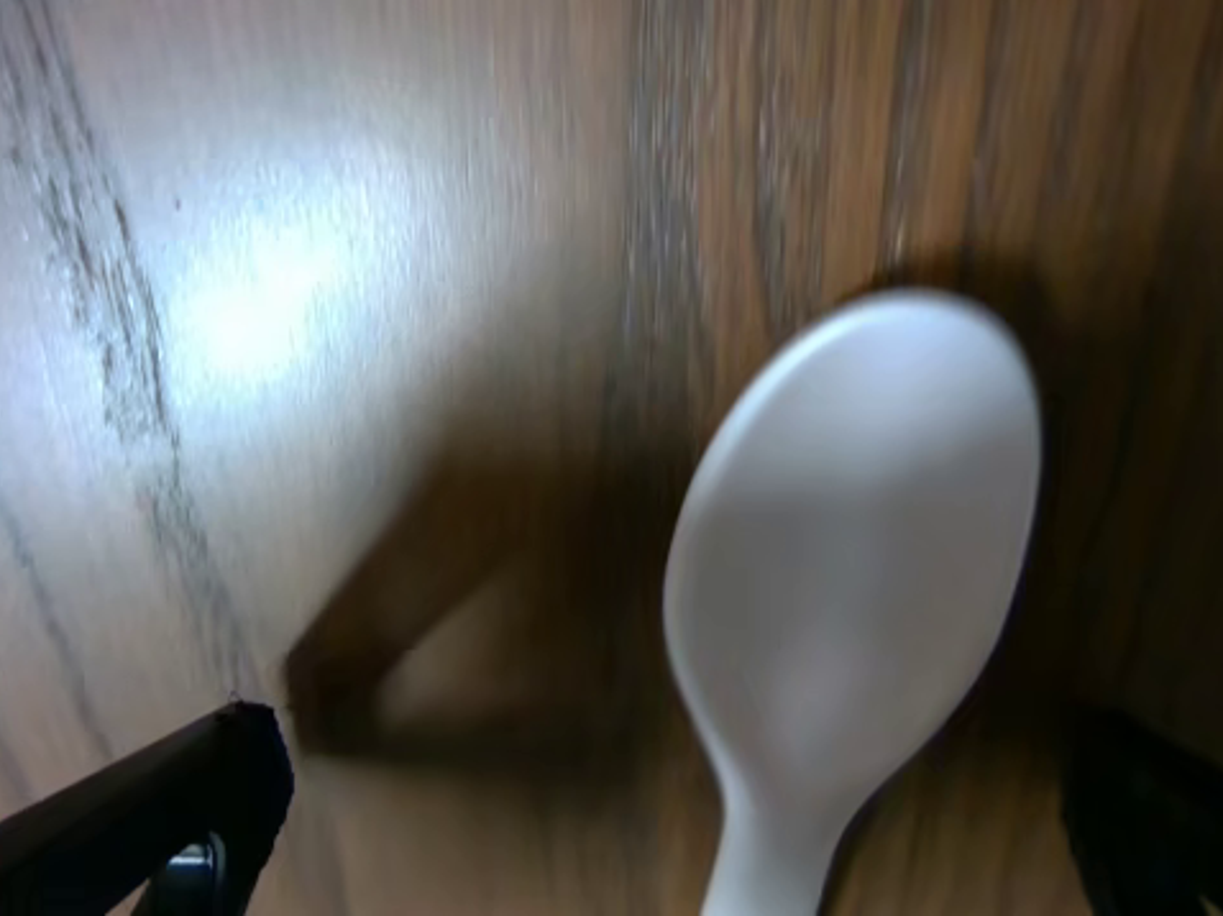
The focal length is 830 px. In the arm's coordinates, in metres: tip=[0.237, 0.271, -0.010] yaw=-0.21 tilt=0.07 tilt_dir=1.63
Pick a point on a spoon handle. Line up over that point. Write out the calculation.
Spoon handle: pixel (773, 853)
Going straight down, the gripper lands at: (655, 732)
Gap right in the picture ≈ 0.014 m
Gap up in the picture ≈ -0.014 m
Picture right, in the arm's axes = (cos(yaw), sin(yaw)) = (cos(-0.21), sin(-0.21)) = (0.978, -0.208)
Picture up, in the arm's axes = (-sin(yaw), cos(yaw)) = (0.208, 0.978)
Move = gap right × picture right + gap up × picture up = 0.014 × (0.978, -0.208) + (-0.014) × (0.208, 0.978) = (0.011, -0.017) m
Goal = tip + move = (0.237, 0.271) + (0.011, -0.017) = (0.248, 0.254) m
Distance to move = √(0.011² + (-0.017)²) = 0.02025 m
Lined up to begin with (within 0.02 m)? 0.02025 ≥ 0.02, so no
